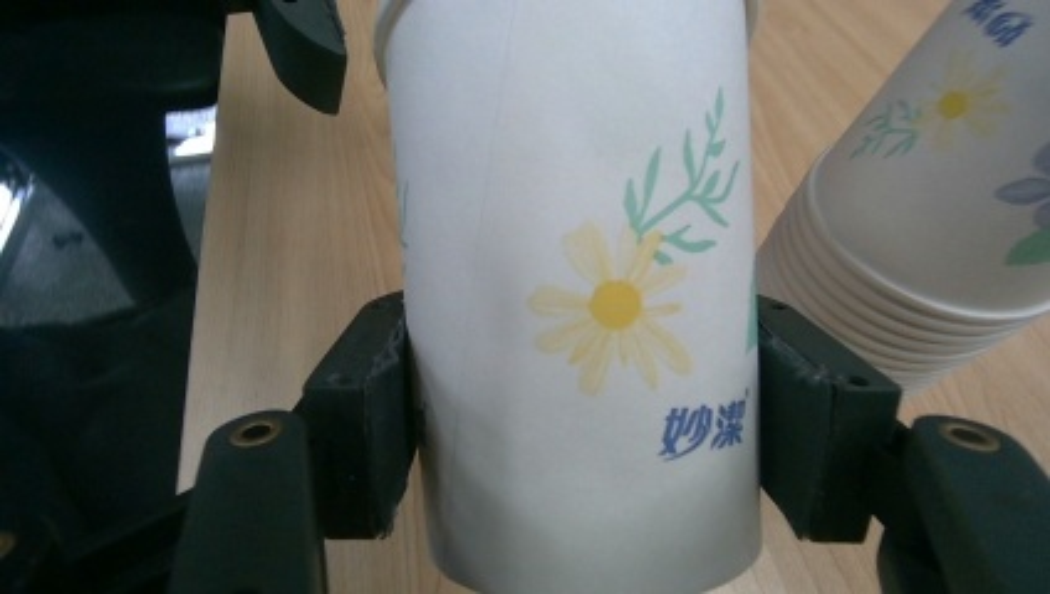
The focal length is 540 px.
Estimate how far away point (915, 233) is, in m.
0.129
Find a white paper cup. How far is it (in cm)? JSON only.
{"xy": [583, 283], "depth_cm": 6.9}
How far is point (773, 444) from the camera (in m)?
0.082
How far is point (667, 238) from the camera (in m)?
0.069
